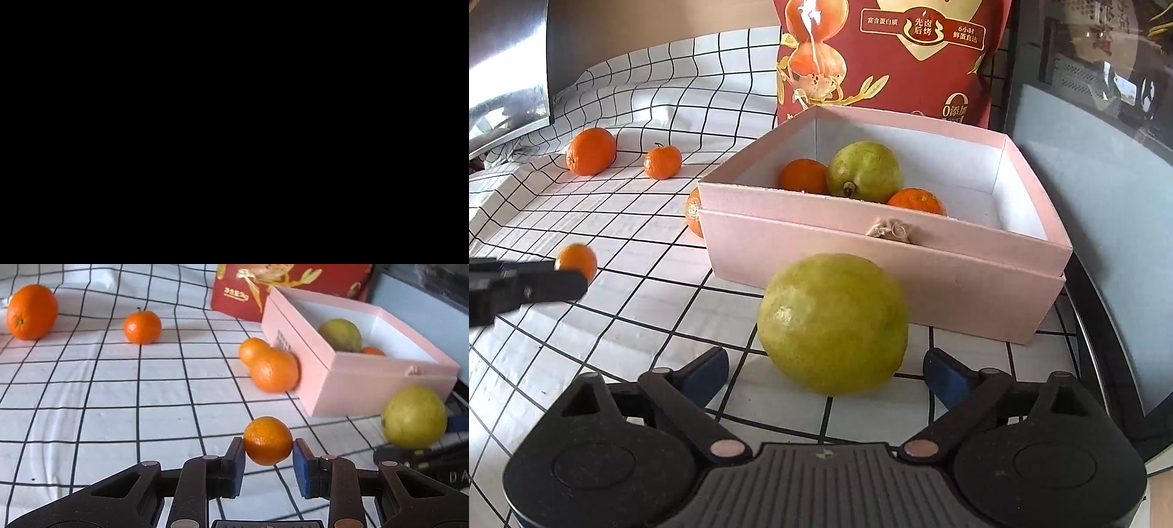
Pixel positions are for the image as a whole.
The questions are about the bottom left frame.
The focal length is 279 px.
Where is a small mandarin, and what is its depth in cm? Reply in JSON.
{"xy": [268, 440], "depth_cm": 14.3}
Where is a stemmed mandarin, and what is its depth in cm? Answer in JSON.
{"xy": [142, 327], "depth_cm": 28.5}
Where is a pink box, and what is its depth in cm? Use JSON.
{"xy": [362, 377], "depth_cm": 24.0}
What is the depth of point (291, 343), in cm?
29.4
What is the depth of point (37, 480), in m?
0.127
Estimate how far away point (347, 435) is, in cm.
24.1
